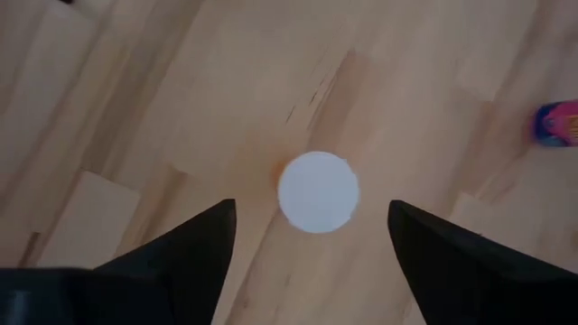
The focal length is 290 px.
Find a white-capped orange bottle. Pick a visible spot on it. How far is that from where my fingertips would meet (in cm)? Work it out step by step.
Where the fingertips would meet: pixel (317, 216), depth ≈ 11.0 cm
White-capped orange bottle: pixel (316, 191), depth ≈ 15.8 cm
Ahead = object depth − fingertip depth = 15.8 − 11.0 = 4.8 cm
Right of the fingertips ≈ 0.4 cm
Down from the fingertips ≈ -0.5 cm
Total distance = √(ahead² + right² + down²) = √(4.8² + 0.4² + (-0.5)²) = 4.8 cm
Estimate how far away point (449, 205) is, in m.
0.247
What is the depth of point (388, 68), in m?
0.231
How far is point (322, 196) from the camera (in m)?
0.159
